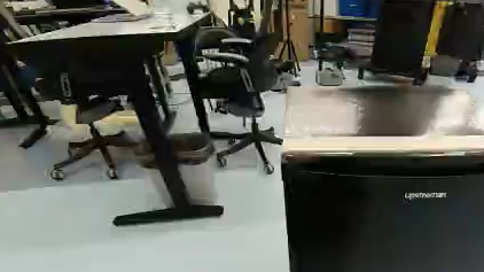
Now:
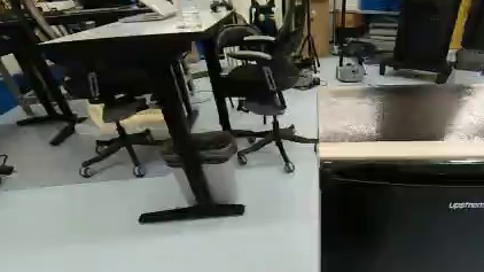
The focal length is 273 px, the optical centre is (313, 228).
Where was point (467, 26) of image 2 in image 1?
[441, 34]
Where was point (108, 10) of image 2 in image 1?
[81, 11]
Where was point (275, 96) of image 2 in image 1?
[253, 98]
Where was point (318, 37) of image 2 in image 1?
[298, 41]
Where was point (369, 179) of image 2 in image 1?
[331, 171]
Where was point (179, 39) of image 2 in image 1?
[153, 39]
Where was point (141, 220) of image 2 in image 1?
[116, 223]
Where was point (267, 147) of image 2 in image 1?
[247, 149]
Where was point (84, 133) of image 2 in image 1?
[56, 135]
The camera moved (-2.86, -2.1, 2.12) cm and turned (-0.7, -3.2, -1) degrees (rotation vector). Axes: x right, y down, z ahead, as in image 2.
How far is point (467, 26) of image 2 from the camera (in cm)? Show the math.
Same point in image 1: (441, 34)
Lens distortion: small
Corrected for the turn = (441, 34) rotated by (0.7, 3.2, 1) degrees = (465, 26)
Shift in x = 465 − 467 = -2 px, too small to triangulate
Depth by eye ≈ 365.6 cm
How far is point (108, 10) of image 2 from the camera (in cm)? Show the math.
Same point in image 1: (81, 11)
Lens distortion: too large to triangulate
Depth by eye ≈ 144.1 cm
